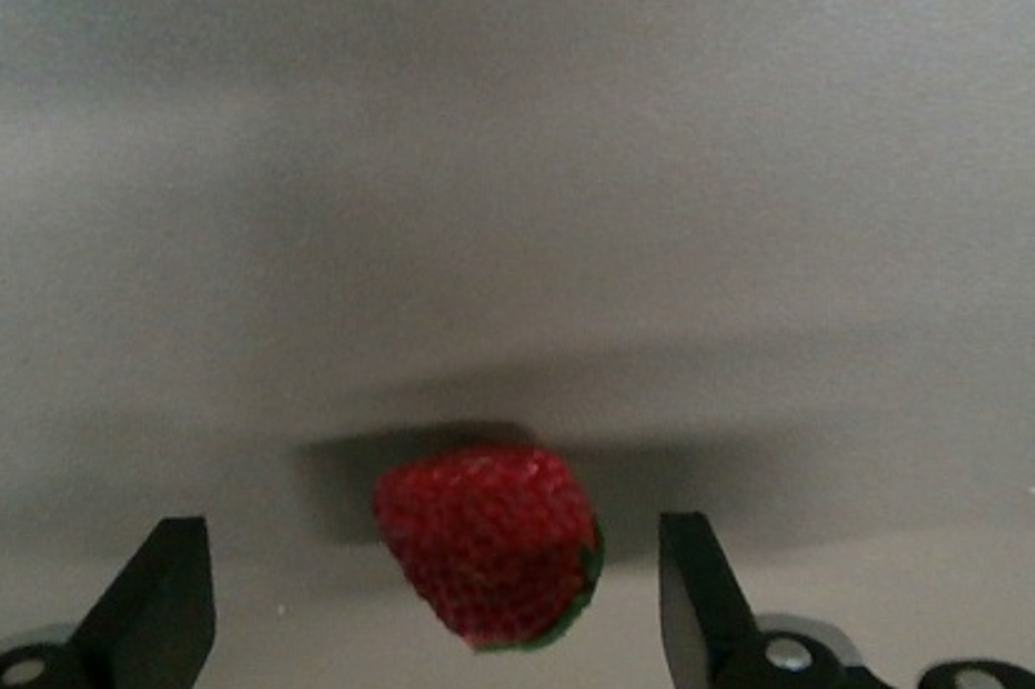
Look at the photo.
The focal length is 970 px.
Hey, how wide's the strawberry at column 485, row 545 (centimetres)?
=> 3.1 cm
